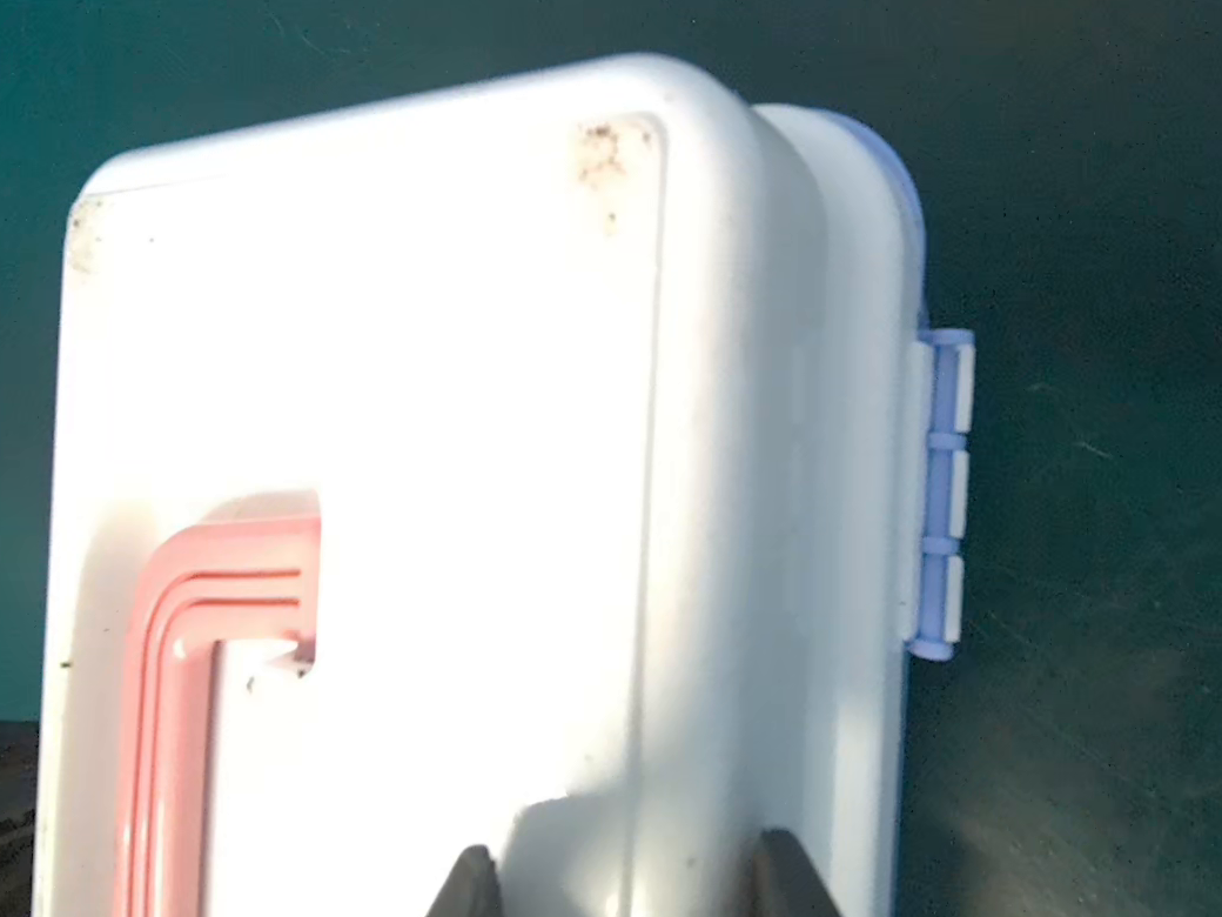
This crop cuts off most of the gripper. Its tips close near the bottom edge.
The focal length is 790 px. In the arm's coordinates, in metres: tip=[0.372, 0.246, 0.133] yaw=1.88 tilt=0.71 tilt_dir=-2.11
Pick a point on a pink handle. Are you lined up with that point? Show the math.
Pink handle: pixel (230, 583)
Going straight down, the gripper lands at: (594, 904)
Error right in the picture: about -0.061 m
Error up in the picture: about 0.033 m
Picture right, in the arm's axes = (cos(yaw), sin(yaw)) = (cos(1.88), sin(1.88)) = (-0.304, 0.953)
Picture up, in the arm's axes = (-sin(yaw), cos(yaw)) = (-0.953, -0.304)
Move = error right * picture right + error up * picture up = -0.061 * (-0.304, 0.953) + 0.033 * (-0.953, -0.304) = (-0.013, -0.068) m
Target = tip + move = (0.372, 0.246) + (-0.013, -0.068) = (0.359, 0.178) m
Distance to move = sqrt((-0.013)^2 + (-0.068)^2) = 0.069 m
Lined up (within 0.02 m)? 0.069 >= 0.02, so no
